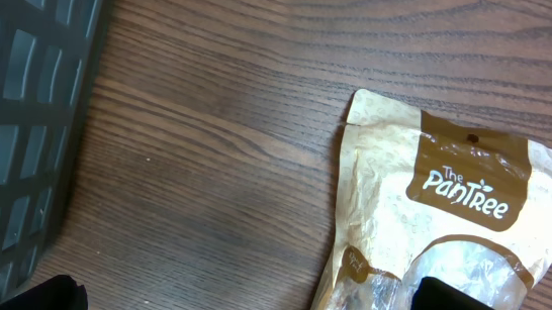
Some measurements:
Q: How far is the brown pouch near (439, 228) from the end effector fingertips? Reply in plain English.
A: Looks like 163 mm.
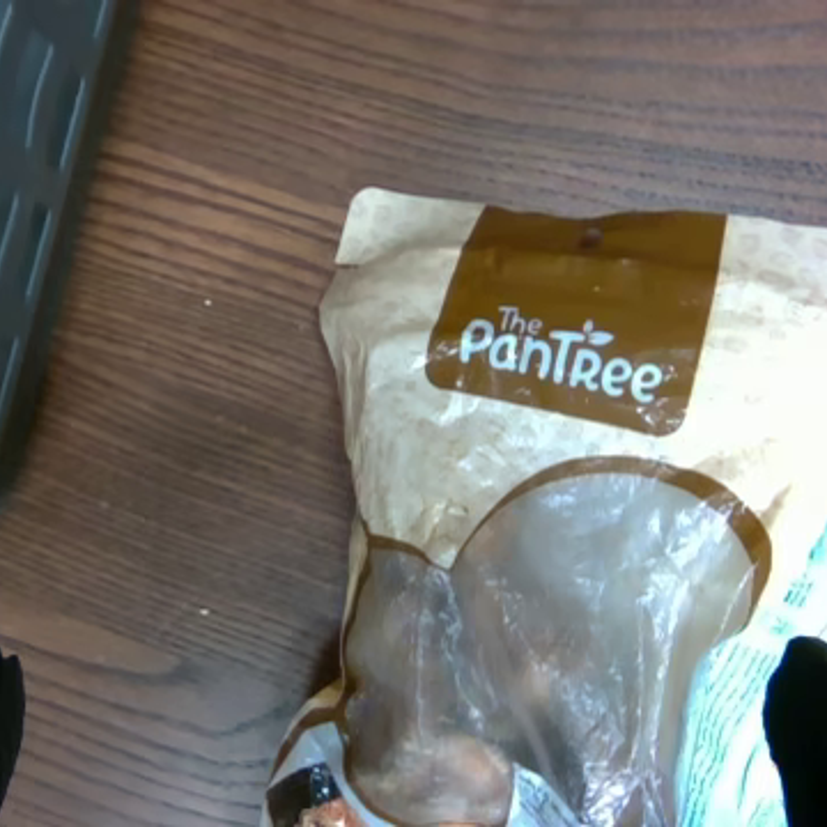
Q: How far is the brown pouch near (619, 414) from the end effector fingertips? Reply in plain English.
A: Looks like 124 mm.
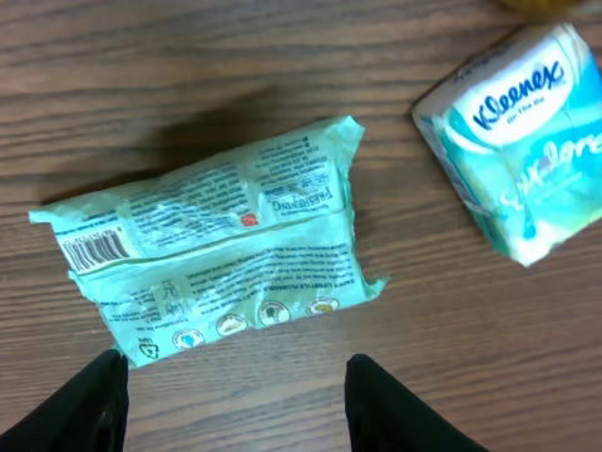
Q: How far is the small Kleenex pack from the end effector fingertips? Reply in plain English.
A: Looks like 125 mm.
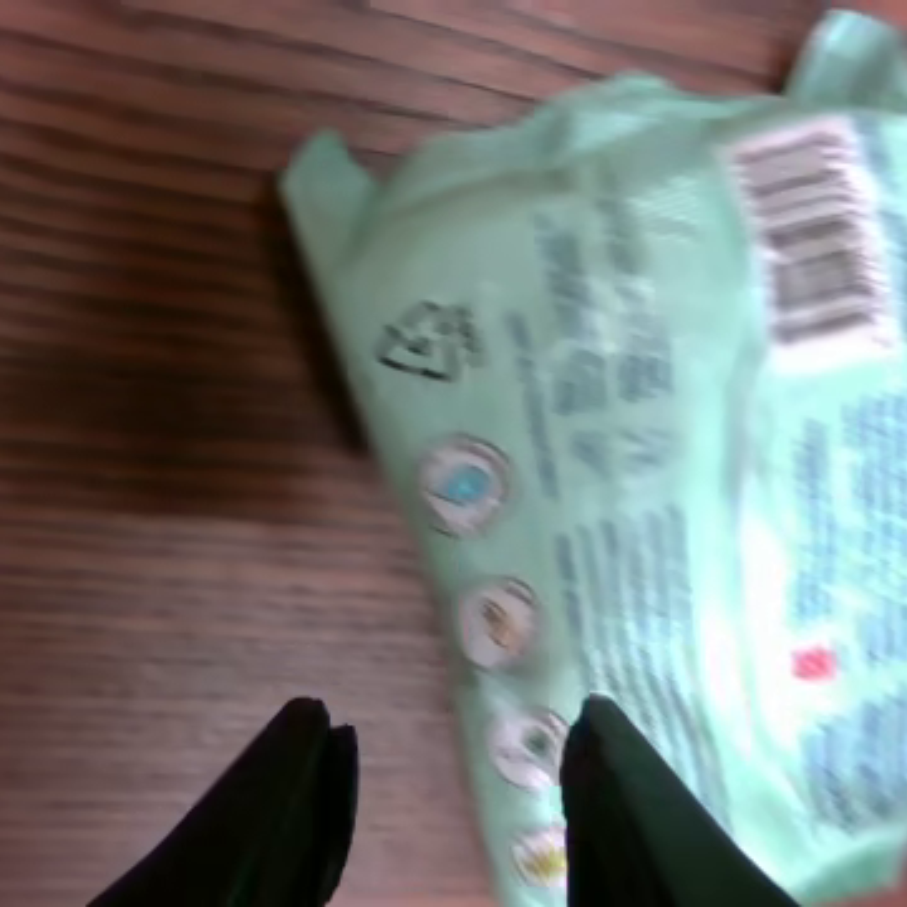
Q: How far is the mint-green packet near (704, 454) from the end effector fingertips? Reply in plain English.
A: Looks like 49 mm.
